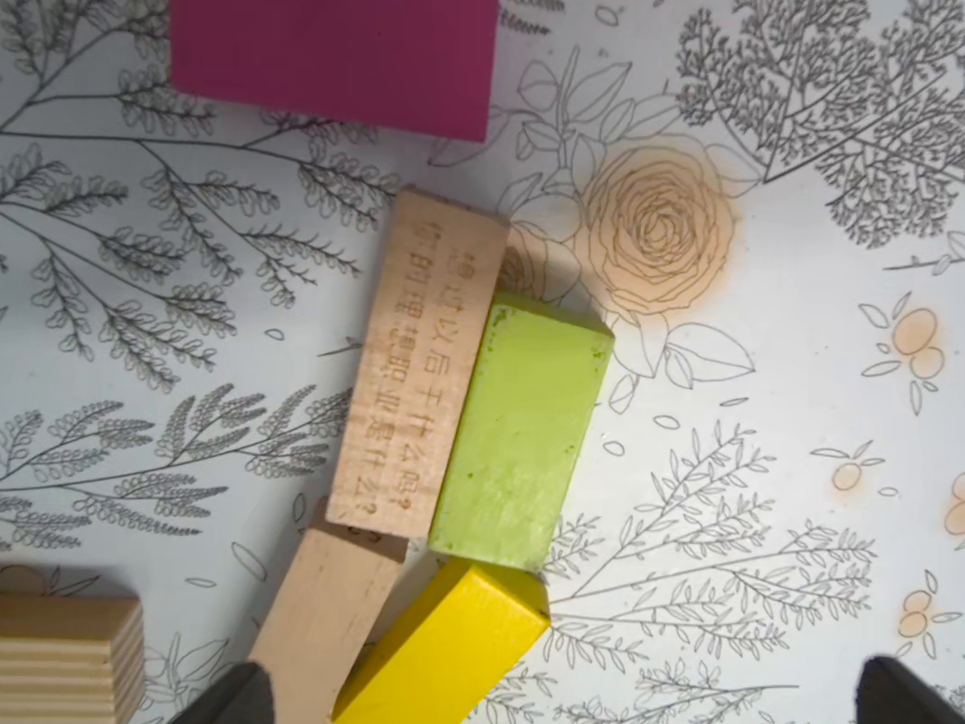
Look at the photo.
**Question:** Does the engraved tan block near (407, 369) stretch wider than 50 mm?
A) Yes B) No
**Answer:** B) No

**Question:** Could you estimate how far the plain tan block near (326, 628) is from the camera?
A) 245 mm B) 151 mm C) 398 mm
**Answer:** B) 151 mm

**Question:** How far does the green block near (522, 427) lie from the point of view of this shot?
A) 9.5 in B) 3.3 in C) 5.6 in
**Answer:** C) 5.6 in

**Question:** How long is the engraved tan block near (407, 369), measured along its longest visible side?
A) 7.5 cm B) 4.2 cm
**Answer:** A) 7.5 cm

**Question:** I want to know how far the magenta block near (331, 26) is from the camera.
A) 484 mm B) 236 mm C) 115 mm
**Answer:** C) 115 mm

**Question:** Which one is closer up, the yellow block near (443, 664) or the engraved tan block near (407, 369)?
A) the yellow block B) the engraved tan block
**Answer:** B) the engraved tan block

